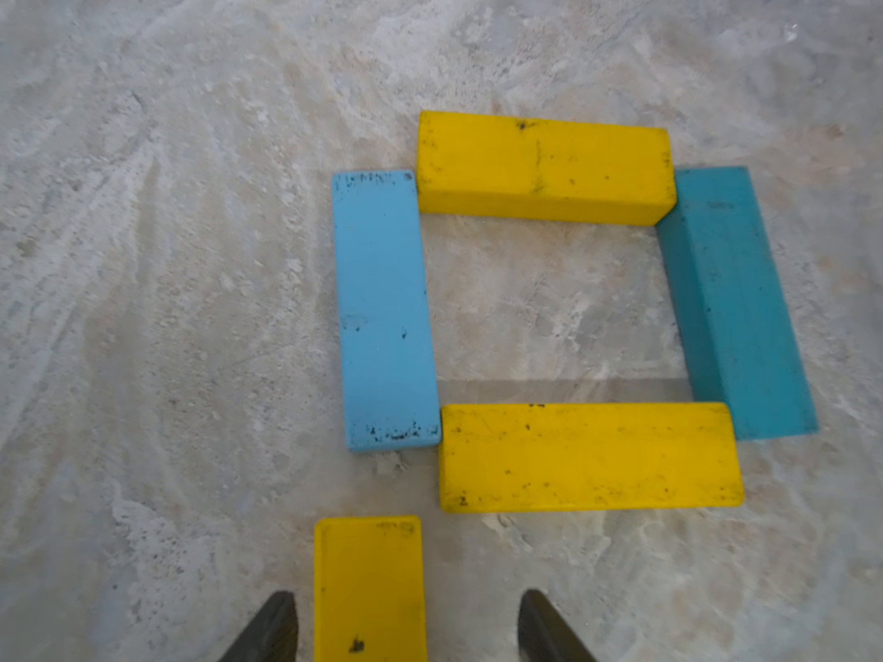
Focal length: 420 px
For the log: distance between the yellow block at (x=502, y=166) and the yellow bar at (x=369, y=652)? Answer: 5.7 inches
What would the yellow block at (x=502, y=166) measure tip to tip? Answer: 3.6 inches
